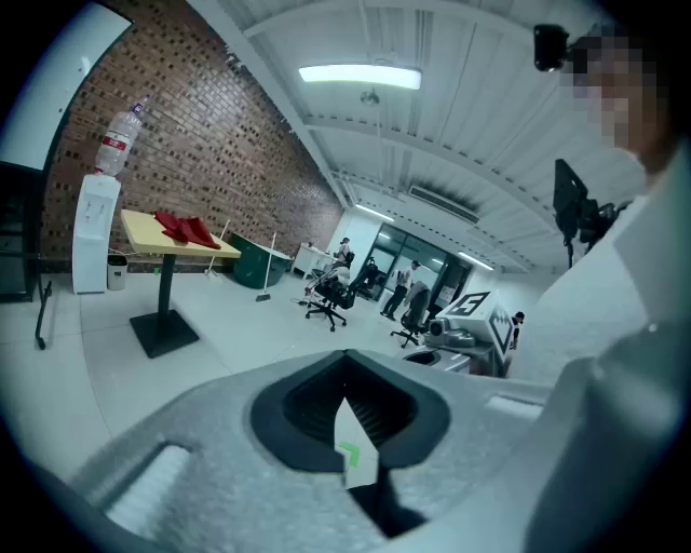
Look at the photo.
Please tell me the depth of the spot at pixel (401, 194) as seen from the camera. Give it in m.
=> around 3.198 m
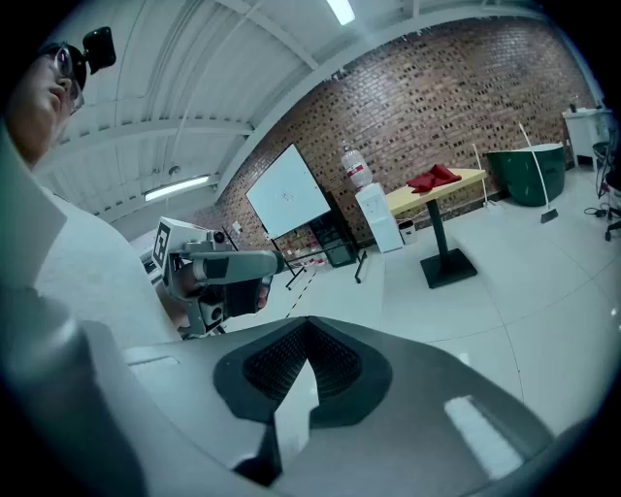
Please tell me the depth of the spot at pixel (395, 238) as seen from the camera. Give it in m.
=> around 1.659 m
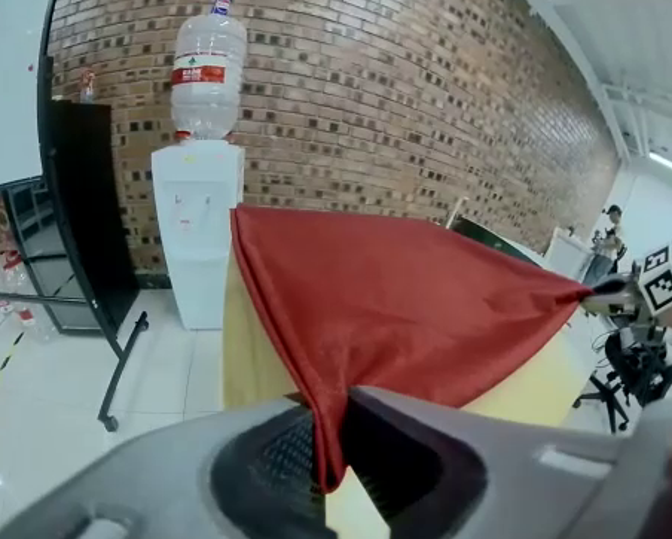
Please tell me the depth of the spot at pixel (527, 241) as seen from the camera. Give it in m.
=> around 2.109 m
